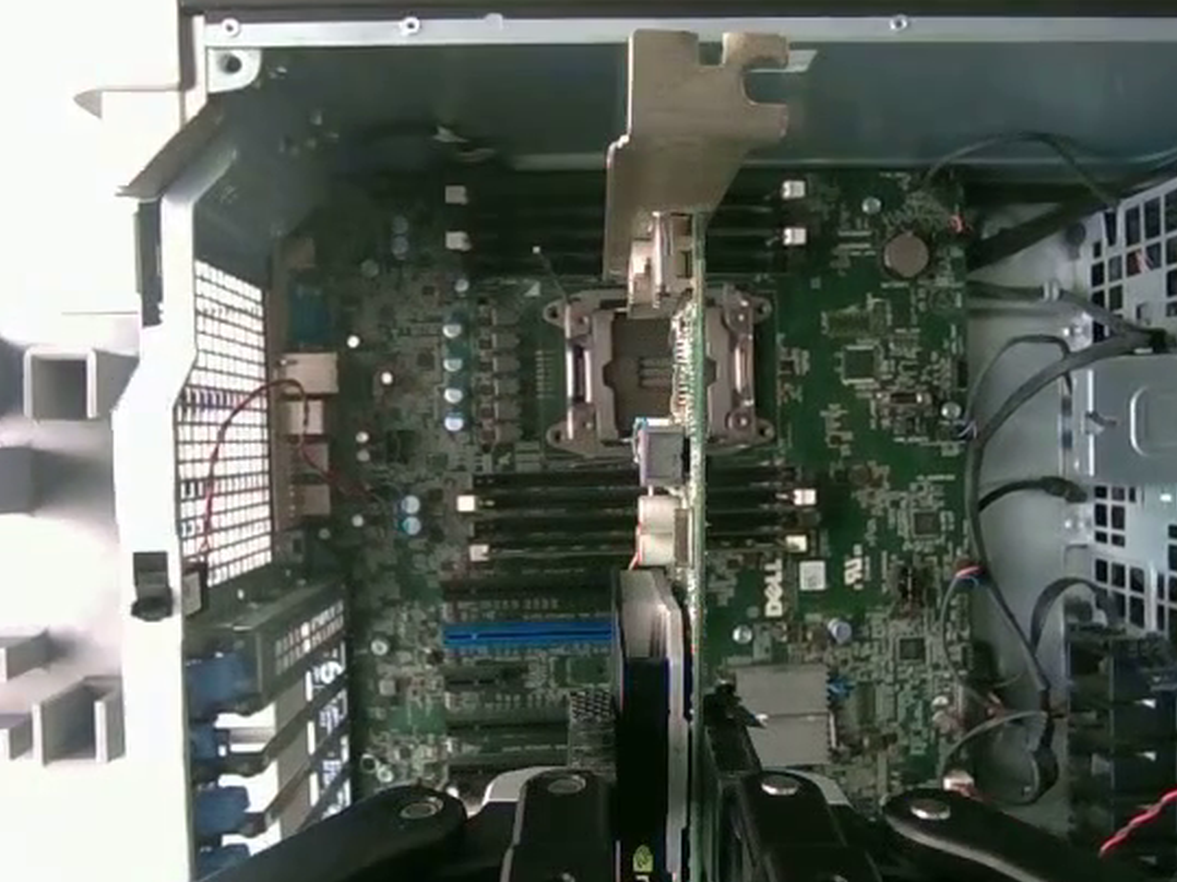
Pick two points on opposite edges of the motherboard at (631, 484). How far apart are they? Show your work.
Real size ≈ 28.3 cm
Opposite edges: (337, 482), (959, 488)
Apparent size = √((959 − 337)² + (488 − 482)²) = 622 px
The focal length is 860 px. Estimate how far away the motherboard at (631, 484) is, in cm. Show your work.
Depth = focal length × real size / apparent size = 860 × 28.3 / 622 = 39.1 cm
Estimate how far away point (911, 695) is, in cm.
39.8
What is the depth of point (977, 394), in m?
0.400
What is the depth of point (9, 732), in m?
0.377
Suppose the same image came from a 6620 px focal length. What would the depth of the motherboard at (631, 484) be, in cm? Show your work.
Depth = focal length × real size / apparent size = 6620 × 28.3 / 622 = 301.2 cm
